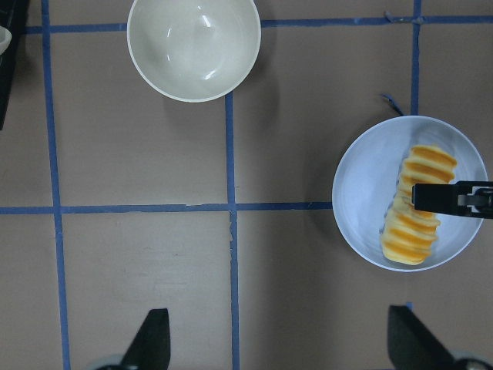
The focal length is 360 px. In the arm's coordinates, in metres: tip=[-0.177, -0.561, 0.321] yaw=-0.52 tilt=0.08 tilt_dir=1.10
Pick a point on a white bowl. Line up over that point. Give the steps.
White bowl: pixel (194, 48)
Spot straight below the gripper: (260, 220)
Offset right in the picture: about -0.081 m
Offset up in the picture: about 0.228 m
Picture right, in the arm's axes = (cos(yaw), sin(yaw)) = (cos(-0.52), sin(-0.52)) = (0.868, -0.497)
Picture up, in the arm's axes = (-sin(yaw), cos(yaw)) = (0.497, 0.868)
Move = offset right * picture right + offset up * picture up = -0.081 * (0.868, -0.497) + 0.228 * (0.497, 0.868) = (0.043, 0.238) m
Target = tip + move = (-0.177, -0.561) + (0.043, 0.238) = (-0.134, -0.323) m
Length of the move = sqrt(0.043^2 + 0.238^2) = 0.242 m
Lined up before the move (within 0.02 m)? 0.242 >= 0.02, so no
